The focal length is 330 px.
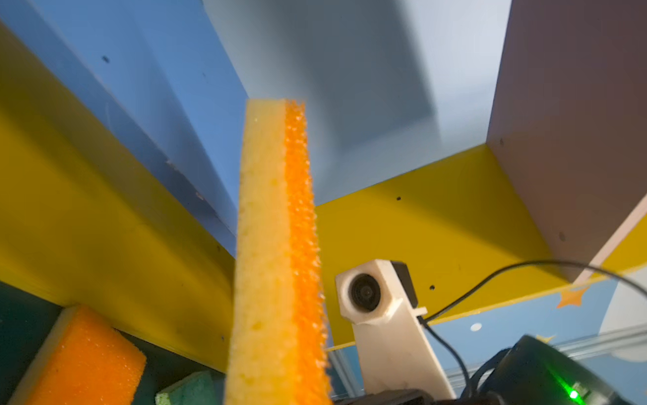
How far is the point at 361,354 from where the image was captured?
19.3 centimetres

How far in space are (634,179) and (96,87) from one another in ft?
1.07

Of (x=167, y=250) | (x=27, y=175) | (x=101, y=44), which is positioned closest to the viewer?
(x=101, y=44)

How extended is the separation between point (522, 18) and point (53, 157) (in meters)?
0.41

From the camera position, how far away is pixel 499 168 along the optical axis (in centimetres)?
45.3

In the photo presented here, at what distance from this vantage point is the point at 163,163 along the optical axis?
0.481 feet

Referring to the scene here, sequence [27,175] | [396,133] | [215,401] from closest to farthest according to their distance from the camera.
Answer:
[27,175]
[215,401]
[396,133]

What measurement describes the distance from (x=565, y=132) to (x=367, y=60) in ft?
0.85

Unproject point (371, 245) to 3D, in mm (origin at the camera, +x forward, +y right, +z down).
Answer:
(434, 59, 56)

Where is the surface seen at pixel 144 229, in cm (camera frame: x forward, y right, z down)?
(30.9, -17.8, 2.5)

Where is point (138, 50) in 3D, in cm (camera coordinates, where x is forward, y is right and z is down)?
(15.5, -8.5, -6.3)

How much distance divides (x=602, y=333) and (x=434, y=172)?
2.443ft

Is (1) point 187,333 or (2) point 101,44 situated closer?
(2) point 101,44

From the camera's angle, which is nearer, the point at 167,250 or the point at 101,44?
the point at 101,44

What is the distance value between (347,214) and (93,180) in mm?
307

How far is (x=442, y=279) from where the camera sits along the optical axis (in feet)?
1.27

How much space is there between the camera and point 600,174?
11.49 inches

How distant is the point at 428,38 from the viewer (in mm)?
495

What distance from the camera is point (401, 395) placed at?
0.461ft

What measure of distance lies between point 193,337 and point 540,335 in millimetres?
869

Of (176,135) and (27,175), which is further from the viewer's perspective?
(27,175)

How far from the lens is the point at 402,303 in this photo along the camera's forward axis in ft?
0.61

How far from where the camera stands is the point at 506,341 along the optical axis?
2.766ft
